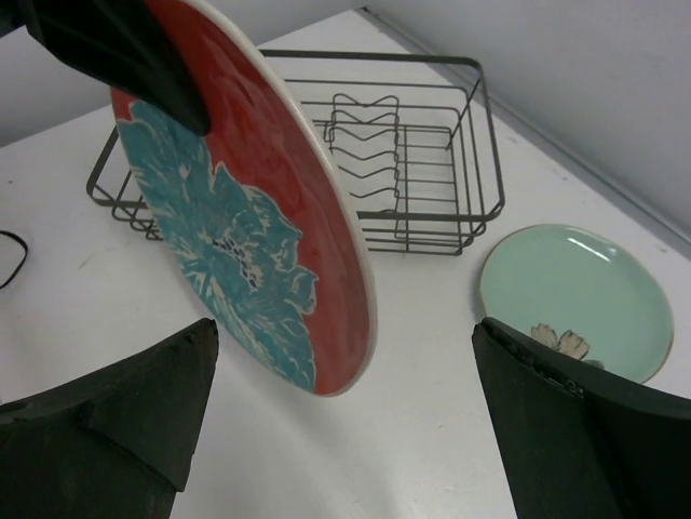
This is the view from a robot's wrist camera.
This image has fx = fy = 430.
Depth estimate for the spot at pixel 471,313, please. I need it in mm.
452

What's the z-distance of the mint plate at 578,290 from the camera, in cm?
46.4

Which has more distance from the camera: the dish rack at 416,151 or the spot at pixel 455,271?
dish rack at 416,151

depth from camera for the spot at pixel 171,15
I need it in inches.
6.6

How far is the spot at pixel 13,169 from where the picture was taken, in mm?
559

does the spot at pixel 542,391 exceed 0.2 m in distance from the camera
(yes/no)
no

